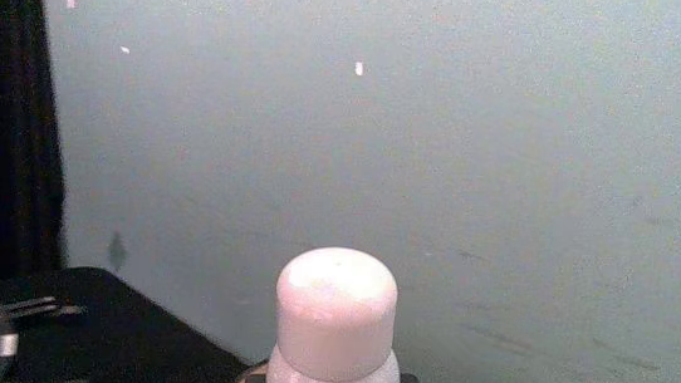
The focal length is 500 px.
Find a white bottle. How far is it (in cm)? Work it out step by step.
Pixel: (332, 373)
Edge pixels: (267, 373), (397, 370)
Apparent size = √((397 − 267)² + (373 − 370)²) = 130 px
Real size ≈ 3.7 cm
Distance from the camera = focal length × real size ÷ apparent size = 500 × 3.7 ÷ 130 = 14.2 cm
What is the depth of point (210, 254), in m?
0.655
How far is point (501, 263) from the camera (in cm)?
38.2
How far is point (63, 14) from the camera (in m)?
0.823
